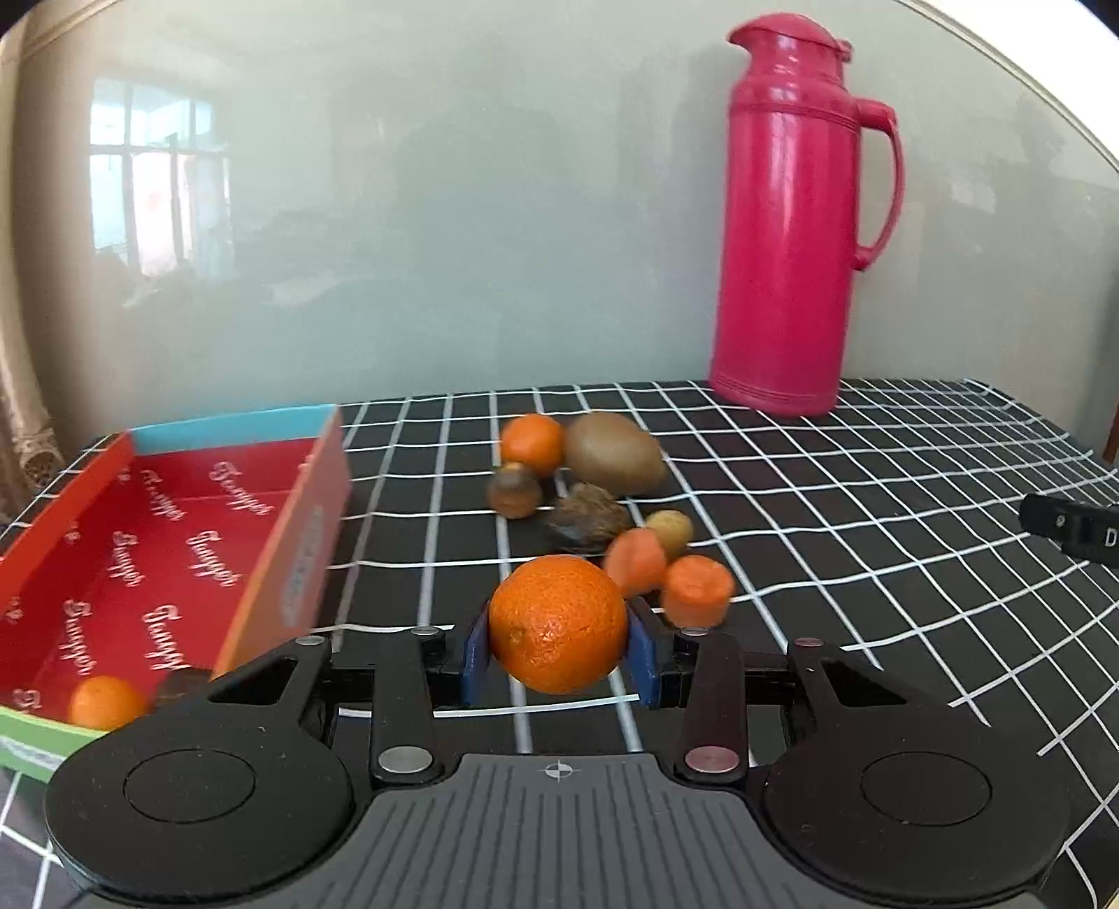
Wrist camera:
The orange at <557, 613> is roughly 4 cm across.
The distance of the orange at <557, 613> from the dark brown fruit at <585, 522> is about 14 cm.
Of the orange at <557, 613> and the box, the more distant from the viewpoint is the box.
